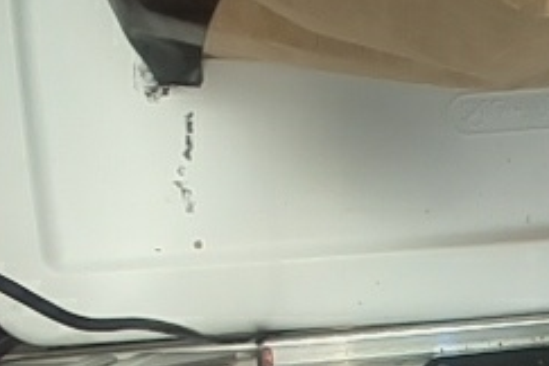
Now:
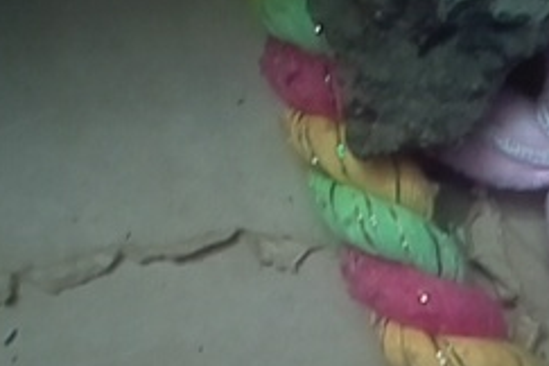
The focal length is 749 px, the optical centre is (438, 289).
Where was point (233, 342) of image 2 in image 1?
out of view
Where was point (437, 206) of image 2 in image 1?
out of view
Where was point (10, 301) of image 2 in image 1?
out of view
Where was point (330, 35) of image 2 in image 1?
out of view
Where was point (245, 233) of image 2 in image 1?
out of view
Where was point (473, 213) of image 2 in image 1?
out of view
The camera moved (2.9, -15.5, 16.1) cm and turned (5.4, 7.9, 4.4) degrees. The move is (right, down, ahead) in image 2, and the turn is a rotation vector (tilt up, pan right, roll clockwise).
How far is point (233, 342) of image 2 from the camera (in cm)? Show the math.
Match in image 1: out of view, so can't triangulate
Depth ≈ 12.0 cm
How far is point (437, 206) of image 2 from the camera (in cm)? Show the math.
Match in image 1: out of view, so can't triangulate
Depth ≈ 11.0 cm
